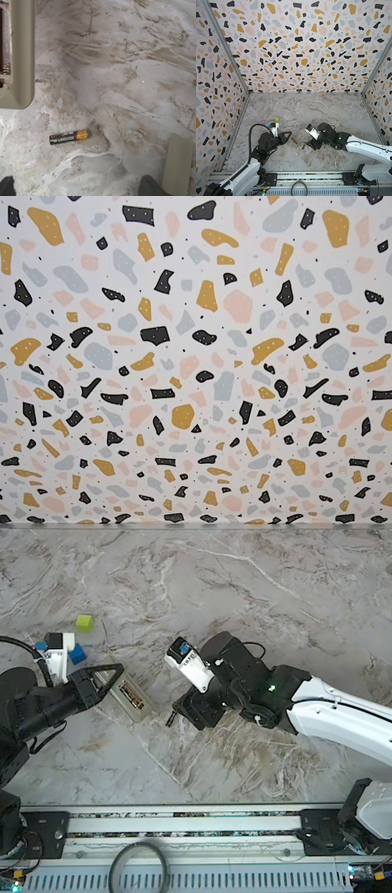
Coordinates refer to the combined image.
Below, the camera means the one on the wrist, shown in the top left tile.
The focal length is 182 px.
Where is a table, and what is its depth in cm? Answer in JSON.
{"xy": [187, 62], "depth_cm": 22.1}
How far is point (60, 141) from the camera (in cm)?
20.1
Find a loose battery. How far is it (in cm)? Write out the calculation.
Pixel: (69, 137)
Endpoints: (49, 140), (88, 134)
Size in the image = √((88 - 49)² + (140 - 134)²) = 39 px
Actual size ≈ 4.4 cm
Depth = focal length × actual size / size in the image = 182 × 4.4 / 39 = 20.5 cm
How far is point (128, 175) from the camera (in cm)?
19.3
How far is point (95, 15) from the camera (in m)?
0.253
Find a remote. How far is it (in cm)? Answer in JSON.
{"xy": [23, 34], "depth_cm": 12.4}
